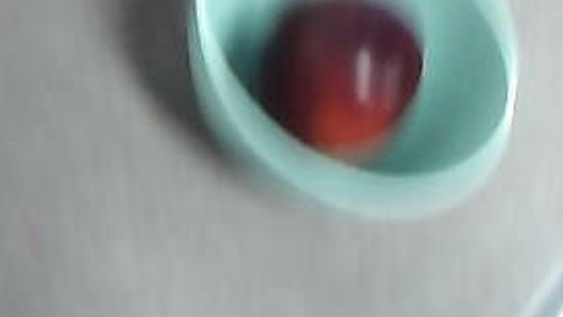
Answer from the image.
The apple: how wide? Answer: 50 mm
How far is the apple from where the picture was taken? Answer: 304 mm
